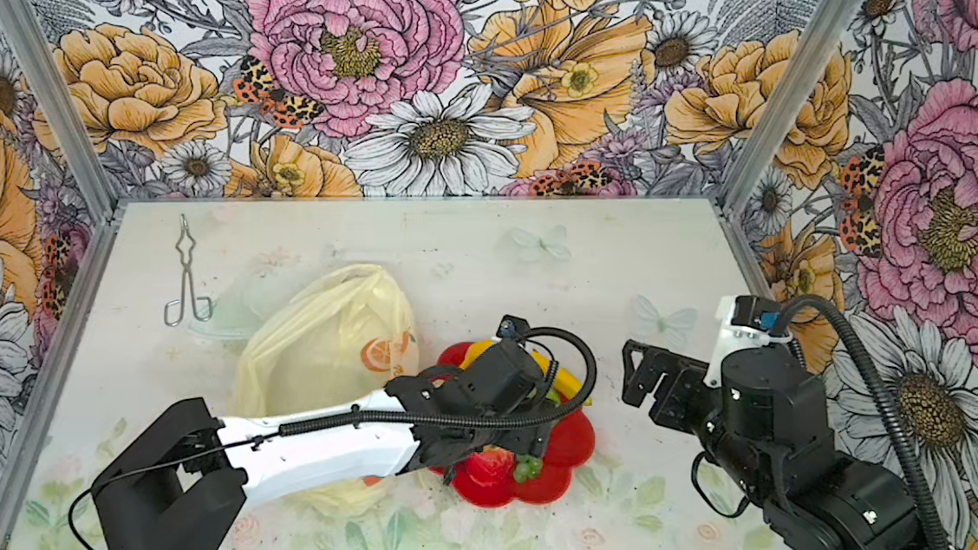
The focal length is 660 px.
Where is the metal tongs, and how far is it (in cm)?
(185, 245), 118.0 cm
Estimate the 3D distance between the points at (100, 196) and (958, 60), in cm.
131.0
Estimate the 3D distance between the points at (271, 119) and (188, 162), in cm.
19.6
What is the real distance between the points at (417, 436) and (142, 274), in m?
0.728
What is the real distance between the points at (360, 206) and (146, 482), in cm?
83.4
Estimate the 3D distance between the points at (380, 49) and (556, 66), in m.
0.286
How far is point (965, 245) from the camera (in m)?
0.777
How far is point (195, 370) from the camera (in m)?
1.013
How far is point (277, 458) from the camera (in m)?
0.493
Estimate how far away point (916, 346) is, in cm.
84.5
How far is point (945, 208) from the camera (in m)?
0.800
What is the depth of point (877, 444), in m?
0.915
